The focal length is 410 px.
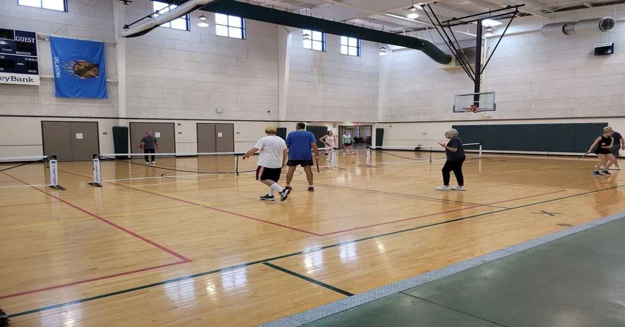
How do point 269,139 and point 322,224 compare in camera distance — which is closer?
point 322,224

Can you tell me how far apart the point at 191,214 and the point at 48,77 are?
18169 millimetres

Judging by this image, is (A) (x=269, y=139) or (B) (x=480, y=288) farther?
(A) (x=269, y=139)

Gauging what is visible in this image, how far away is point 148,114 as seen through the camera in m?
23.5

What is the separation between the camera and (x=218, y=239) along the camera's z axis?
545 cm

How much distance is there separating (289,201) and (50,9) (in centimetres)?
1915

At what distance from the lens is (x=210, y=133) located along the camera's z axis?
26047 millimetres

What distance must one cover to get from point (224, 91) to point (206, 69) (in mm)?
1716

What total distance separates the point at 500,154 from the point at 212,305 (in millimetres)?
27209

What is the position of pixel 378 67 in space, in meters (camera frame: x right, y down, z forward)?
(5.26, -7.62, 33.00)

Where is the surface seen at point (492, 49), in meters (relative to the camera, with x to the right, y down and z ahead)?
(11.64, -7.37, 26.69)

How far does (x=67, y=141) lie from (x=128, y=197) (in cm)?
1529

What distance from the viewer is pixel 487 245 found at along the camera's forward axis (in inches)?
199

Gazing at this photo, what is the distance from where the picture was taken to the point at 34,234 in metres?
5.81

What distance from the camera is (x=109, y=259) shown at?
180 inches

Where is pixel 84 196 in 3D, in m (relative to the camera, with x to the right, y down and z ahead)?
(-5.16, 0.75, 9.37)

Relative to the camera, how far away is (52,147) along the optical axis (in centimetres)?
2130

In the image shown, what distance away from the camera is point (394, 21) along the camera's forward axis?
1089 inches

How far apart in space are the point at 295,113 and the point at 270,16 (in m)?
10.8

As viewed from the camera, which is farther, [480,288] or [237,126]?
[237,126]

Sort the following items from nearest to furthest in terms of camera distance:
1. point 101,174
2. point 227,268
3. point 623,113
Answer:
point 227,268
point 101,174
point 623,113

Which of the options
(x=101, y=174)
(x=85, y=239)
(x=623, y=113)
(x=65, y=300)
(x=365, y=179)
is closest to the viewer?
(x=65, y=300)

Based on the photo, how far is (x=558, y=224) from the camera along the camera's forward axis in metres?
6.20
